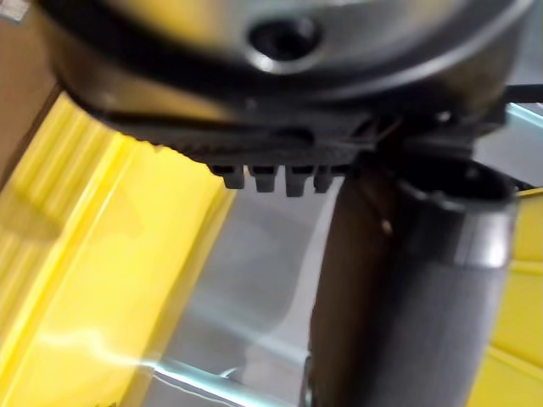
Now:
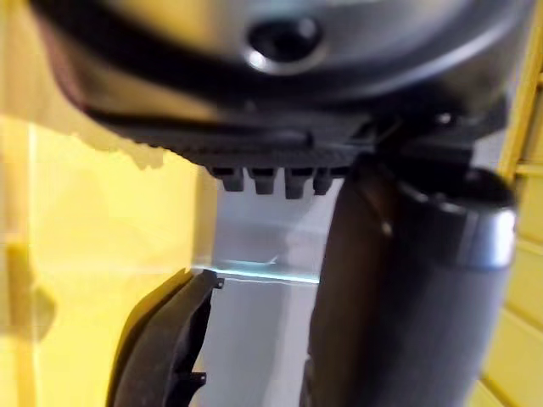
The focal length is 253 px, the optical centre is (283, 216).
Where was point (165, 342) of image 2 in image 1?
out of view
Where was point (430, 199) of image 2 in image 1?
on the gripper
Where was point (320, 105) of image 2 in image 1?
on the gripper
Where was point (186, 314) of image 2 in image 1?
out of view
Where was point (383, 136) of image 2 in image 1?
on the gripper
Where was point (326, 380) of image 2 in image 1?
on the gripper
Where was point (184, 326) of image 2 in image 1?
out of view
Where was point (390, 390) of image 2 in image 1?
on the gripper
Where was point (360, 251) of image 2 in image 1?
on the gripper
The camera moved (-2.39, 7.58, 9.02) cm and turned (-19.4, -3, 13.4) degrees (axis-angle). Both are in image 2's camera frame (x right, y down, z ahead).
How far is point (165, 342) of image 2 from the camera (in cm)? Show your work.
Same point in image 1: out of view, so can't triangulate
Depth ~ 21.5 cm
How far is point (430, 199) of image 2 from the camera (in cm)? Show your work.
Same point in image 1: it moves with the camera, so can't triangulate
Depth ~ 4.7 cm
